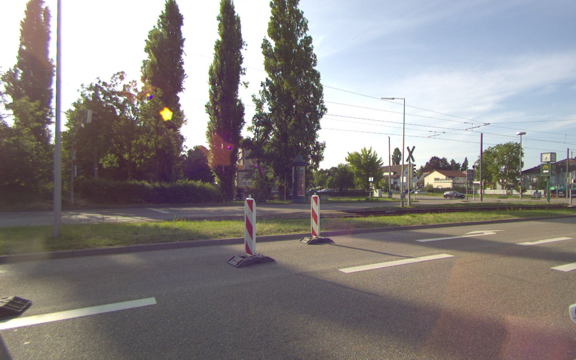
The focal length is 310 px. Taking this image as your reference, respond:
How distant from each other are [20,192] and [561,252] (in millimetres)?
28825

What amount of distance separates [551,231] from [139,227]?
509 inches

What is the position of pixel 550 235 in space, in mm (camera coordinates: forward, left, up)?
(9162, -7877, -1606)

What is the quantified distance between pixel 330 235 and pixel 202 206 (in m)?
16.4

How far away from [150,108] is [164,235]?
942 inches

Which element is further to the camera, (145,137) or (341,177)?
(341,177)

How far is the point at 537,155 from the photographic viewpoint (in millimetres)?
34841

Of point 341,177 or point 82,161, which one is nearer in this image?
point 82,161

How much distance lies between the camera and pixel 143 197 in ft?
86.2

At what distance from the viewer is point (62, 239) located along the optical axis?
6.60m

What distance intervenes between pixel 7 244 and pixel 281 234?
19.1ft

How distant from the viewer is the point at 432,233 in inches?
367

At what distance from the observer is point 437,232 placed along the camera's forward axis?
938 cm

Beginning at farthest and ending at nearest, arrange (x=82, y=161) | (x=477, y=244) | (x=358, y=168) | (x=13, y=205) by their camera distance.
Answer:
1. (x=358, y=168)
2. (x=82, y=161)
3. (x=13, y=205)
4. (x=477, y=244)

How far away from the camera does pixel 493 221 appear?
12.6 metres

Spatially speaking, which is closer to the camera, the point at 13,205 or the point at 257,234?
the point at 257,234

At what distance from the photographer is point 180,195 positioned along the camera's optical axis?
2758cm

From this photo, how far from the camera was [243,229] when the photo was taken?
5829 mm

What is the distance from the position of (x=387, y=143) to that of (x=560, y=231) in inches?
1968

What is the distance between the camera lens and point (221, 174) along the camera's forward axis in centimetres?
4225

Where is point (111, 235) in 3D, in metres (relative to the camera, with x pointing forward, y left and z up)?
(7.14, 4.13, -1.24)

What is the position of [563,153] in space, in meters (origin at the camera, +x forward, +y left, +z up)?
(75.31, -67.51, 6.22)

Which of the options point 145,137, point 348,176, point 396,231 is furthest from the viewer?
point 348,176
